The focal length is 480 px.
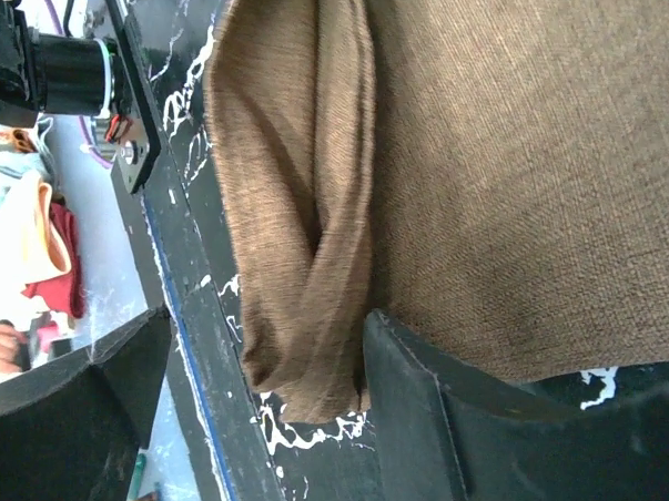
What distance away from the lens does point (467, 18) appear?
145 mm

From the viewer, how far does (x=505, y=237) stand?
5.49 inches

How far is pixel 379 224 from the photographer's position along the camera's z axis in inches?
6.90

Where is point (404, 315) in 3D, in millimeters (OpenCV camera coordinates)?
(24, 22, 168)

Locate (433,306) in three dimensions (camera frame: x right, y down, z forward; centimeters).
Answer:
(3.2, 1.8, 16.0)

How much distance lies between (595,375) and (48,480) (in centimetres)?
13.3

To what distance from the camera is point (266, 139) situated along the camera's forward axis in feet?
0.568

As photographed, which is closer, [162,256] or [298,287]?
[298,287]

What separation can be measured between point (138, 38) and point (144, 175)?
0.105 metres

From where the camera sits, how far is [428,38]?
0.508 feet

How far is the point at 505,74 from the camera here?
0.458 feet

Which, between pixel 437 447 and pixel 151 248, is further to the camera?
pixel 151 248

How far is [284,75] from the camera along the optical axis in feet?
0.583

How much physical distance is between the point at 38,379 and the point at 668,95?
0.141 meters

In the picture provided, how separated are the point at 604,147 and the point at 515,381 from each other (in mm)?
67

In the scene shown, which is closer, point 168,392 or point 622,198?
point 622,198

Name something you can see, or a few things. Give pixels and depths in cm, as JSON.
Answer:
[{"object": "napkin", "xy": [539, 156], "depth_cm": 13.3}]

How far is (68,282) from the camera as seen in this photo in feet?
1.895
